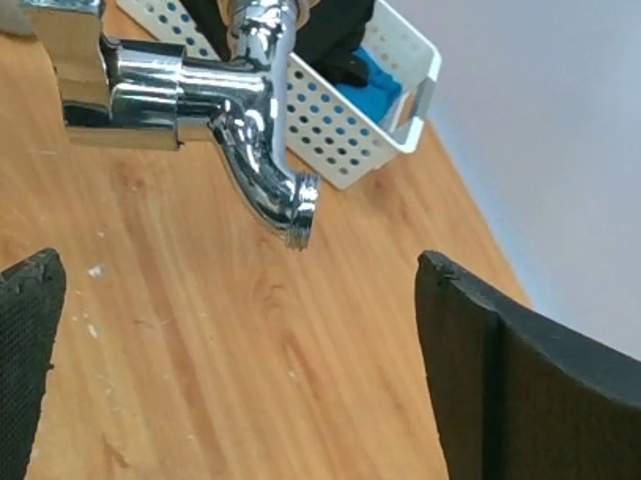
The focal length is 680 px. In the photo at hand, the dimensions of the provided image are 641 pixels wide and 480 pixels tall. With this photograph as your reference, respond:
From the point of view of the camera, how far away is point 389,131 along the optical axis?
2.135 feet

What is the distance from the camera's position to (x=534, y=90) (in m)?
0.743

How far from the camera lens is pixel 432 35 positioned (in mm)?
824

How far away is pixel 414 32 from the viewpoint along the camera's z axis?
717 mm

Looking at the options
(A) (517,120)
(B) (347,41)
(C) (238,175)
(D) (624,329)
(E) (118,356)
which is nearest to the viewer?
(C) (238,175)

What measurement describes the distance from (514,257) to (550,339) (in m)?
0.696

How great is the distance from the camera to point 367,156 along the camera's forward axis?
1.951 ft

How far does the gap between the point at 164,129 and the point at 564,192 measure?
25.29 inches

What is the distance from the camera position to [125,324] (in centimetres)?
42.8

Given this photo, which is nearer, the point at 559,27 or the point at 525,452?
the point at 525,452

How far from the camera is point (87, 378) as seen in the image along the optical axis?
0.396 meters

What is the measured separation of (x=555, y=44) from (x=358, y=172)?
0.930ft

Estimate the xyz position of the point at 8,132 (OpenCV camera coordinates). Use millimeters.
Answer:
(-212, -72, 439)

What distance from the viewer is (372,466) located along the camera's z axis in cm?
50.1

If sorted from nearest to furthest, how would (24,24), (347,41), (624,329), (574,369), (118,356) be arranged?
(574,369)
(118,356)
(24,24)
(347,41)
(624,329)

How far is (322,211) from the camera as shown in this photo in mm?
606

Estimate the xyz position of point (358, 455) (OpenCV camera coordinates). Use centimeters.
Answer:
(2.6, 15.2, 49.8)

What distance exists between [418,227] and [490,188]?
14.5 centimetres

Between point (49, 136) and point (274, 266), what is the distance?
0.196 meters

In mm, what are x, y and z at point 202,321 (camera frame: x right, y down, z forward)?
(-82, 56, 468)

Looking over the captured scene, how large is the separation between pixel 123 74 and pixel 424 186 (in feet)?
1.977

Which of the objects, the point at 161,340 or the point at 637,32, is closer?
the point at 161,340

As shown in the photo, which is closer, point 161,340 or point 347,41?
point 161,340
